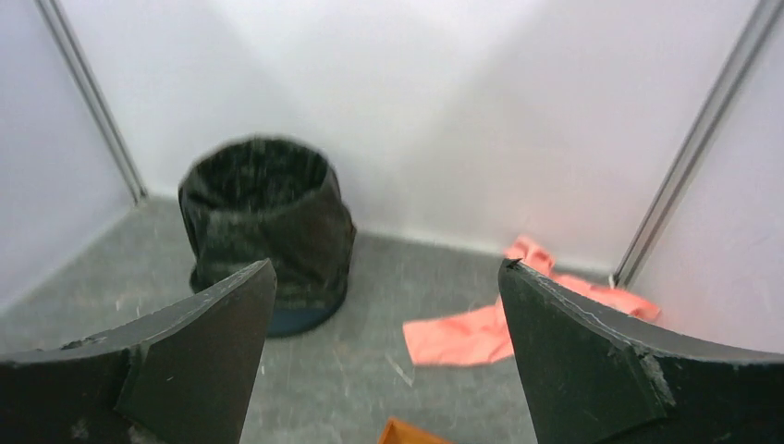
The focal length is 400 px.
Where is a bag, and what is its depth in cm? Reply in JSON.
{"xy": [263, 213], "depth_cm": 53.5}
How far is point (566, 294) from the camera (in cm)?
10.6
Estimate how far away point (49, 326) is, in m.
0.707
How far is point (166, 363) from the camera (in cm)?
7.8
